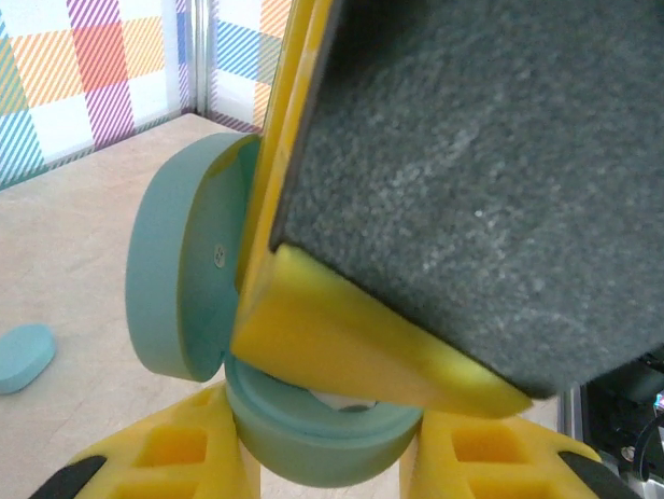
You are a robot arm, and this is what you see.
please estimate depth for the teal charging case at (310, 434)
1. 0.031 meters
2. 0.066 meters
2.
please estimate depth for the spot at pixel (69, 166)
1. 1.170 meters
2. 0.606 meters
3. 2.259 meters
2.
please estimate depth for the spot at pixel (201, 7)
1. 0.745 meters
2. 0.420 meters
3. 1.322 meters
1.
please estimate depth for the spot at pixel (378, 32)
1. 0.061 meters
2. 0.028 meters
2.
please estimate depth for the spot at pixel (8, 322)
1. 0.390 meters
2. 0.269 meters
1.
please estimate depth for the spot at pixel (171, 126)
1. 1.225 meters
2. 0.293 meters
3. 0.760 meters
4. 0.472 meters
3.
